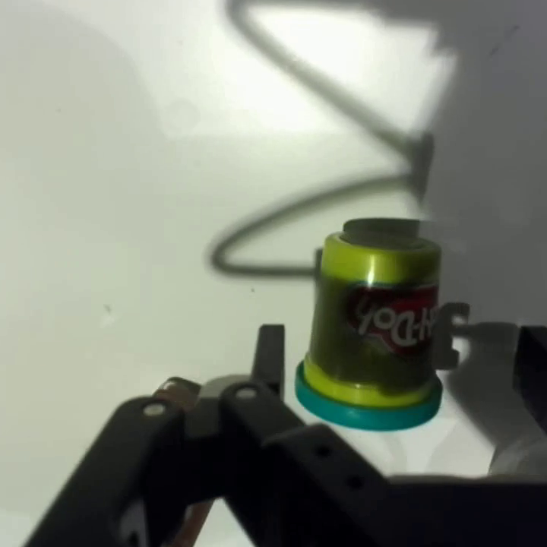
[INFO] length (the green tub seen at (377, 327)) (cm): 7.4
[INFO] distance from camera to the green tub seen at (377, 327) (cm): 16.7
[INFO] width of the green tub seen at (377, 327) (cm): 3.8
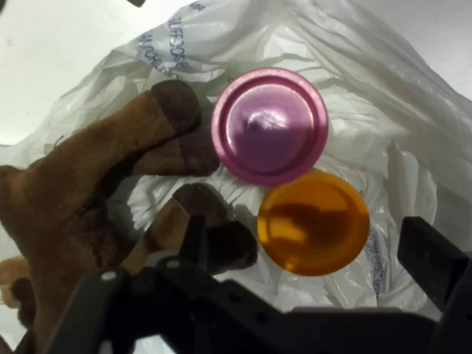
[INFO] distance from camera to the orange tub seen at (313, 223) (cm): 17.5
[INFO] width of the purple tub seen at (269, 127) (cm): 5.1
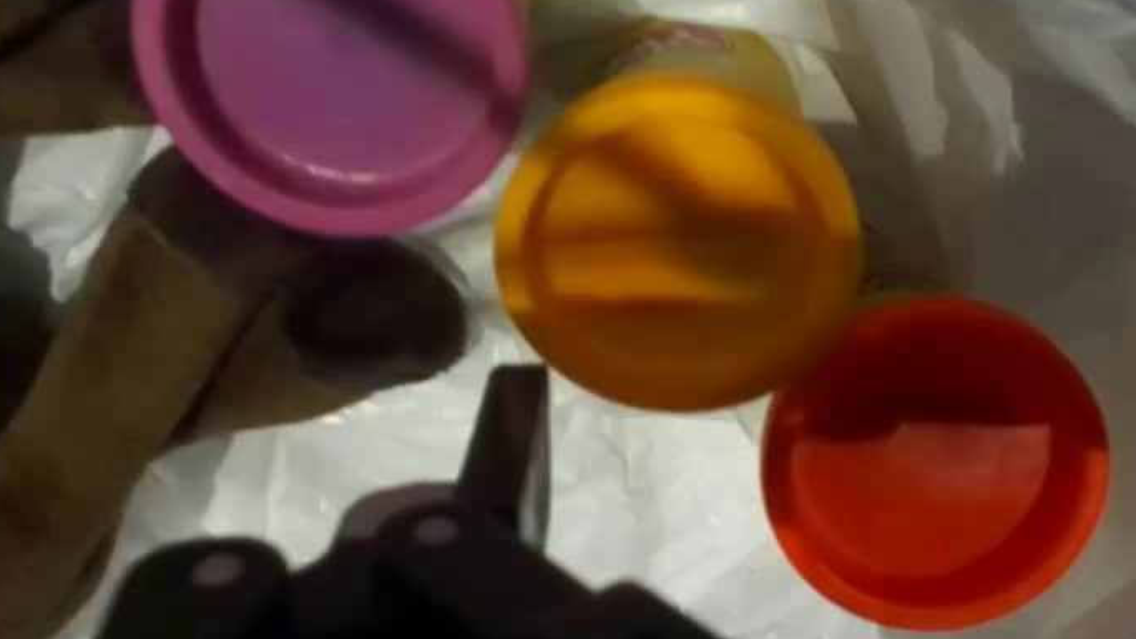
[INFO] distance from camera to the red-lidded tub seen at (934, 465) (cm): 18.6
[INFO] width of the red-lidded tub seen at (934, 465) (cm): 5.2
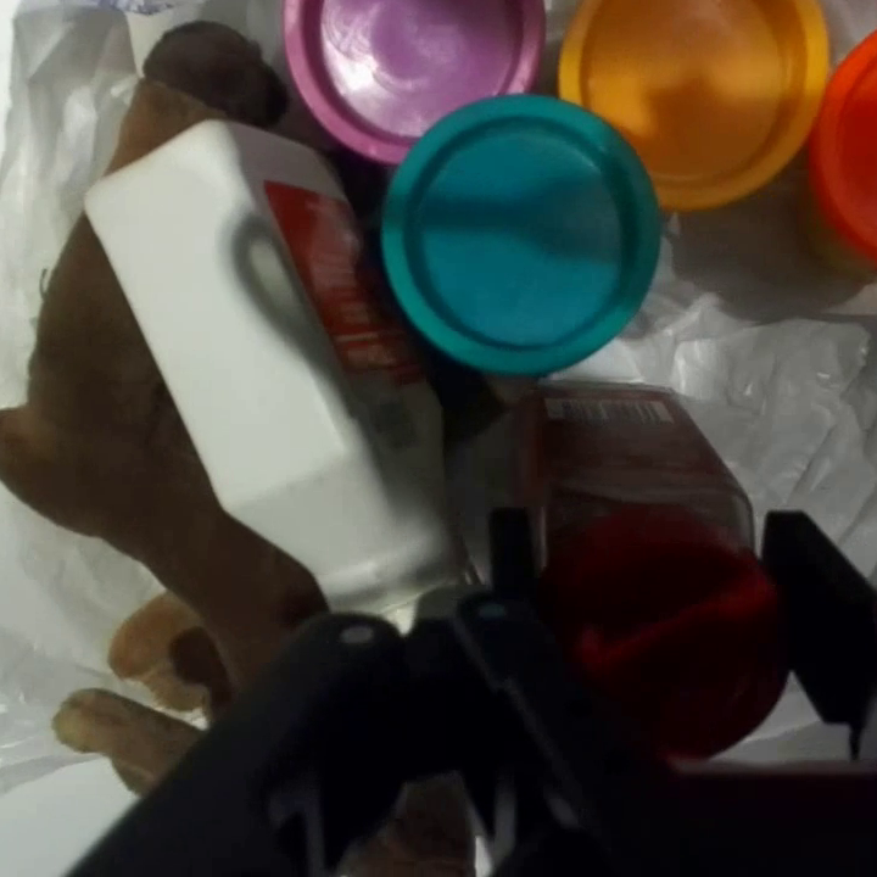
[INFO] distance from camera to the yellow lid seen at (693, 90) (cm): 17.3
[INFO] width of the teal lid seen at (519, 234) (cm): 4.9
